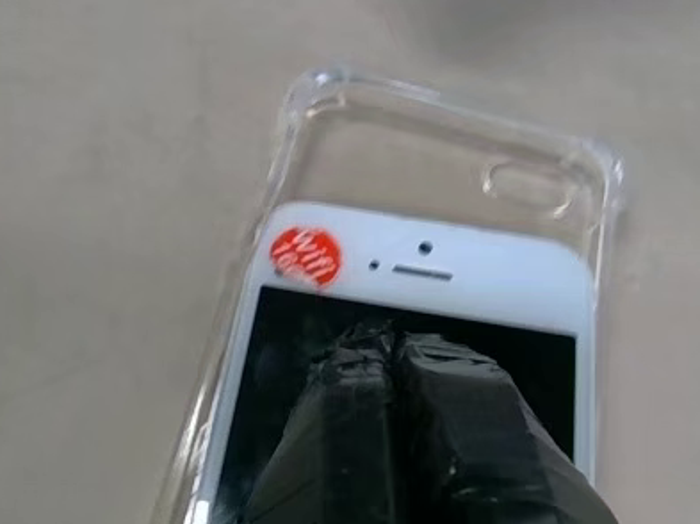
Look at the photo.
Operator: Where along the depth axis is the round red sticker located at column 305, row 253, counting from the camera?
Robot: From the viewpoint of this photo, the round red sticker located at column 305, row 253 is 123 mm away.
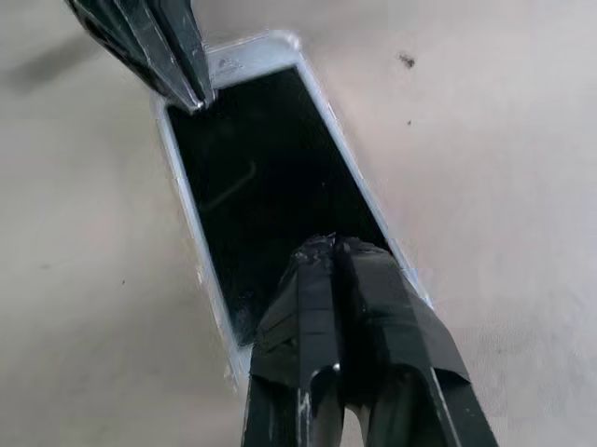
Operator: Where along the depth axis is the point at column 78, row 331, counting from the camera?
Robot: From the viewpoint of this photo, the point at column 78, row 331 is 113 mm away.
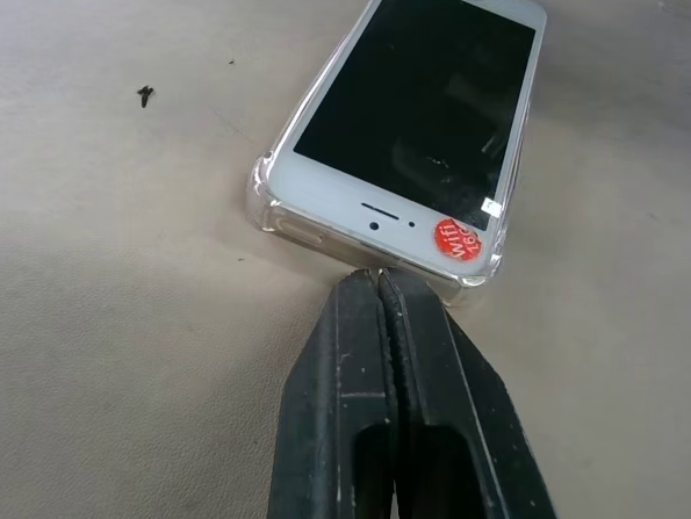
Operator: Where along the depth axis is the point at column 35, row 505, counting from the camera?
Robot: From the viewpoint of this photo, the point at column 35, row 505 is 72 mm away.
